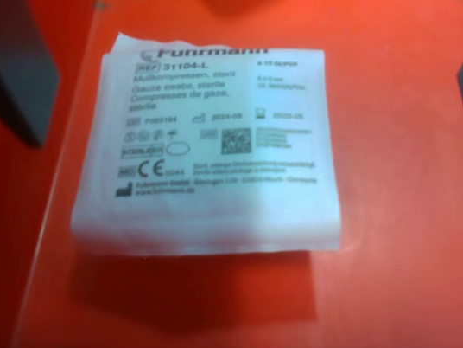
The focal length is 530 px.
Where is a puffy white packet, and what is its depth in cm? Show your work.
Location: (224, 170)
Endpoints: (89, 143), (332, 160)
Apparent span = sqrt((332 - 89)**2 + (160 - 143)**2) = 244 px
Physical span ~ 6.9 cm
Distance = focal length * physical span / apparent span = 530 * 6.9 / 244 = 15.0 cm
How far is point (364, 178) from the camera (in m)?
0.172
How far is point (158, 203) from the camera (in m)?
0.139
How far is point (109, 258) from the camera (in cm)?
15.7
